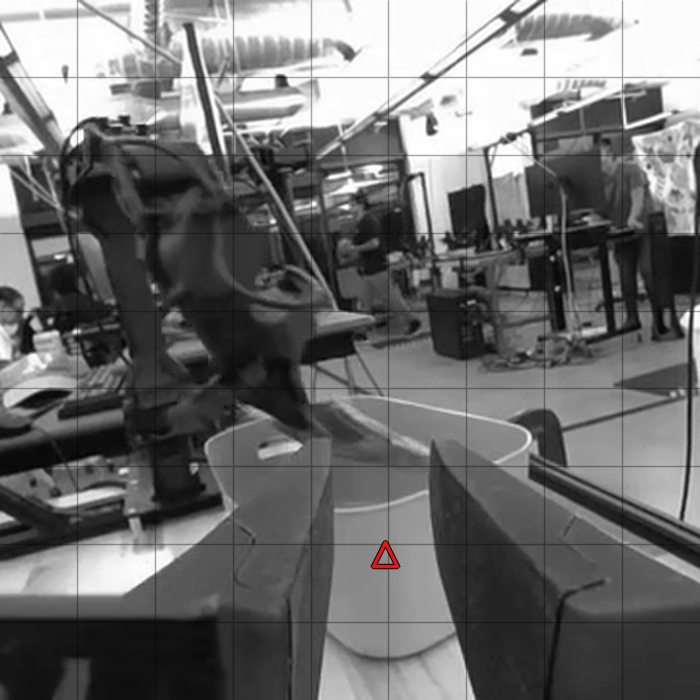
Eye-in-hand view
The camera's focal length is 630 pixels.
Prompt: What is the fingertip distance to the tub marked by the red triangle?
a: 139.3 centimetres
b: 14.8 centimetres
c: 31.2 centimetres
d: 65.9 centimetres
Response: c

